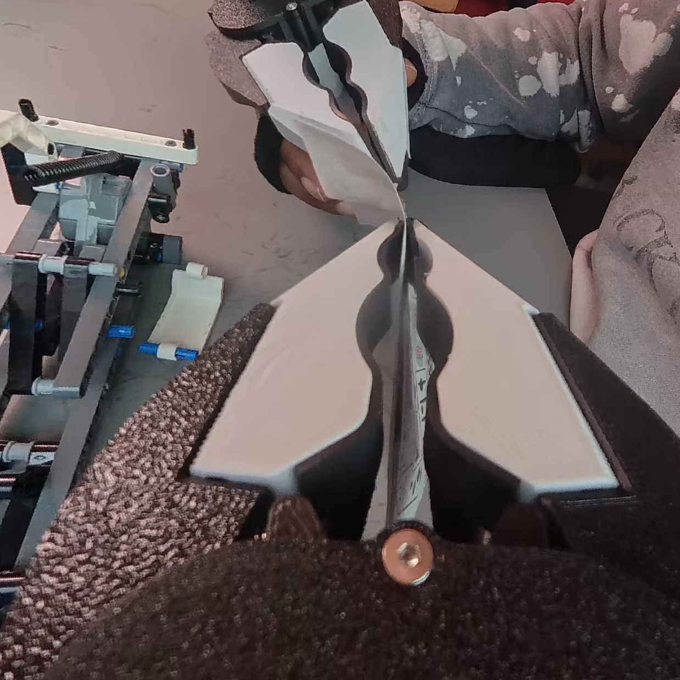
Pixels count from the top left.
The spot at <186, 195> sits 28.0 cm from the camera.
Relative to the spot at <72, 653>, the spot at <570, 293> is further back by 23.2 cm.
The z-distance from the camera to the spot at <465, 146> is 33.0 cm.
